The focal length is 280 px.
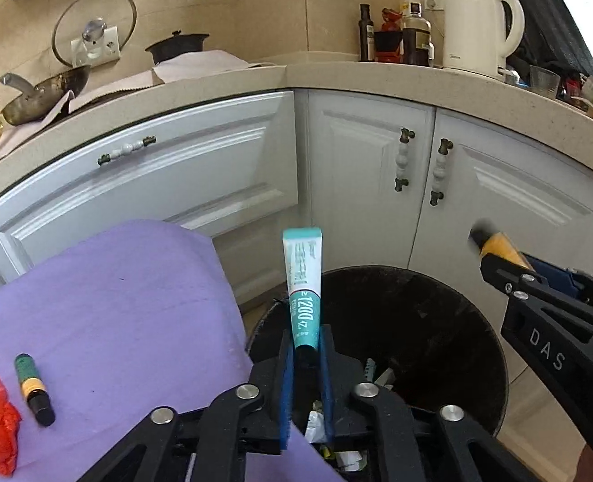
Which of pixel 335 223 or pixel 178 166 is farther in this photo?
pixel 335 223

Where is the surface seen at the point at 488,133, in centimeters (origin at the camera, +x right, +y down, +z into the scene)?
(27.4, -16.5, 30.8)

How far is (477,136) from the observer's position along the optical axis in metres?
0.33

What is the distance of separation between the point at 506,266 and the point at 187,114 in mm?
560

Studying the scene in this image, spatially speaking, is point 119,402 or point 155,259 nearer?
point 119,402

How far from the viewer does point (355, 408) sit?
0.226 ft

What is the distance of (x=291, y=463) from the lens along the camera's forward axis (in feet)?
0.34

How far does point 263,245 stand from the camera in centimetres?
83.3

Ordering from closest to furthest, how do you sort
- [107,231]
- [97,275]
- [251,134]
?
[97,275], [107,231], [251,134]

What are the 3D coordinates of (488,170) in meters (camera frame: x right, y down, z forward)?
(0.287, -0.114, 0.336)

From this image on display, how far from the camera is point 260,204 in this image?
0.70 meters

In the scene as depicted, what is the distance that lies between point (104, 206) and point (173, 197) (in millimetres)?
154

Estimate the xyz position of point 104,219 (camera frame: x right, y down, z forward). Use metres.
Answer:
(-0.387, -0.054, 0.461)

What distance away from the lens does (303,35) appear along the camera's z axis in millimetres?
649

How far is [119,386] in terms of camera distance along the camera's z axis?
0.14 metres

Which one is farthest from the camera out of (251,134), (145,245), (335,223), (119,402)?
(335,223)

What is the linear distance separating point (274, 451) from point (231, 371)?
0.325ft

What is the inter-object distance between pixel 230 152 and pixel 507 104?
529 mm

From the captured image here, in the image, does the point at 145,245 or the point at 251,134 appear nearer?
the point at 145,245

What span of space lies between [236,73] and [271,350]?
557 millimetres

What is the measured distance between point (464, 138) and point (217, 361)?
17.05 inches

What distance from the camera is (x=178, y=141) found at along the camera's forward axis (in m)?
0.50

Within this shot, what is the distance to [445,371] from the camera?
11.54 inches
